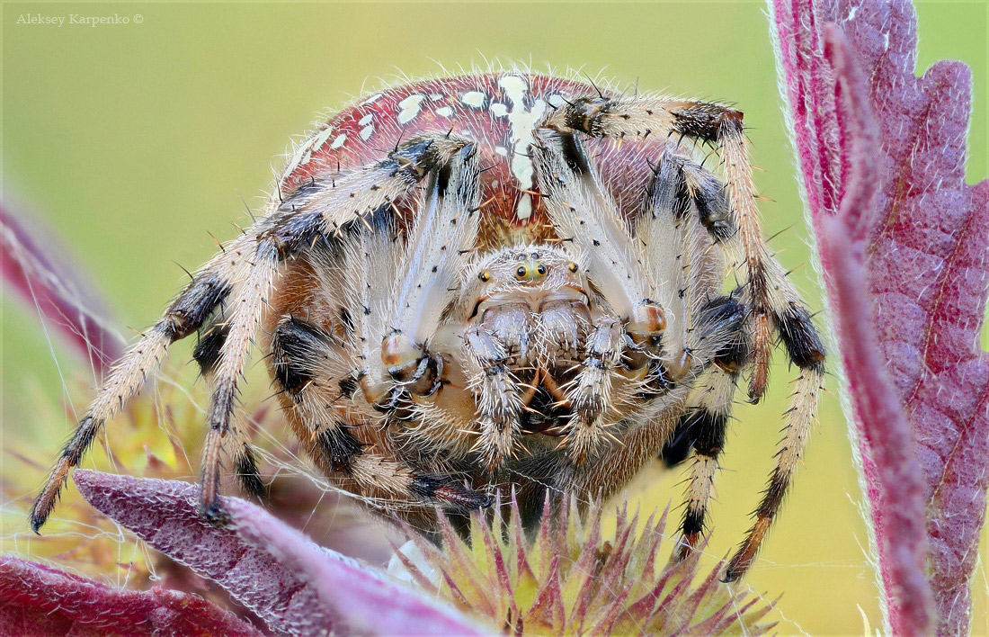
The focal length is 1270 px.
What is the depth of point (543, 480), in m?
0.038
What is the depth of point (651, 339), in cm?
3.5
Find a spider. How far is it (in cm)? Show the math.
Pixel: (494, 302)
Endpoints: (120, 362), (784, 273)
Size in pixels = √((784 − 120)² + (362 − 273)²) = 670 px
Real size ≈ 1.9 cm
Depth = focal length × real size / size in pixels = 1270 × 1.9 / 670 = 3.6 cm
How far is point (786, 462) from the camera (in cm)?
3.6
